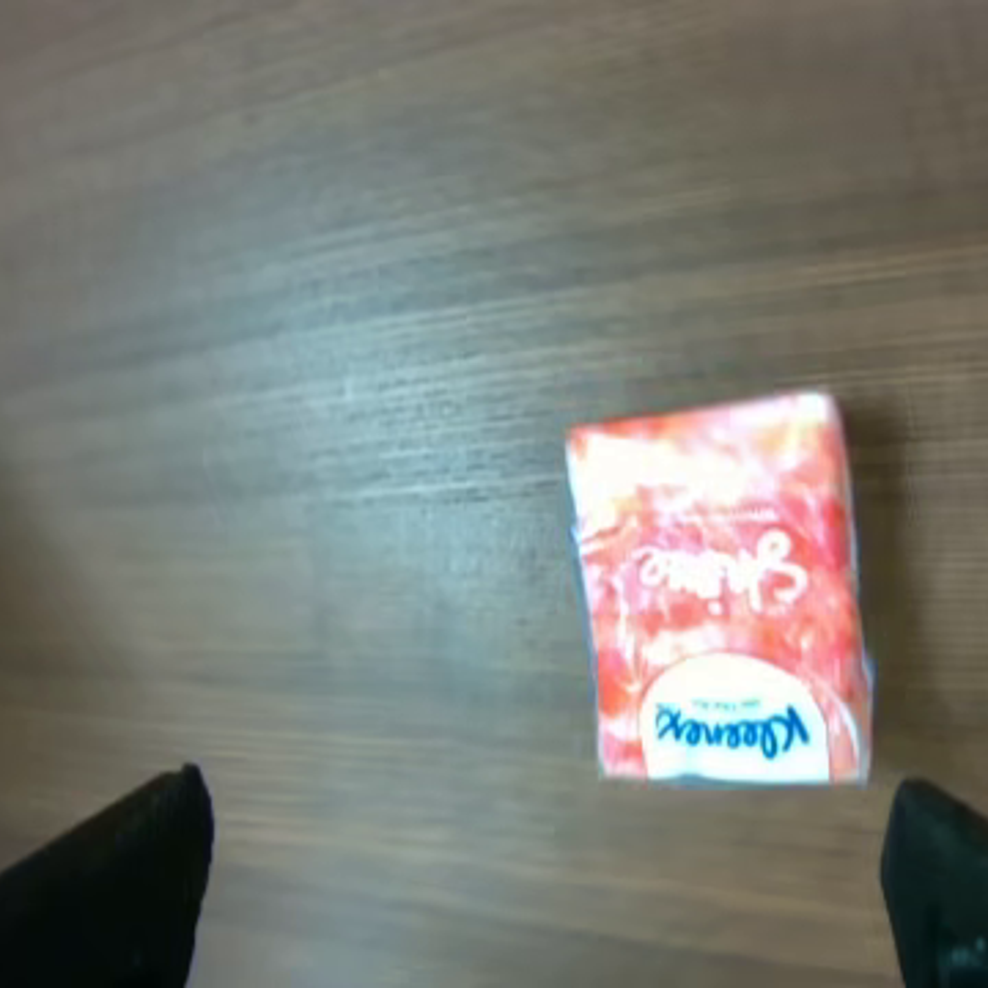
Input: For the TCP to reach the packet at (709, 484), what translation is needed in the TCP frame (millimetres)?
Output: 31 mm right, 1 mm up, 86 mm forward
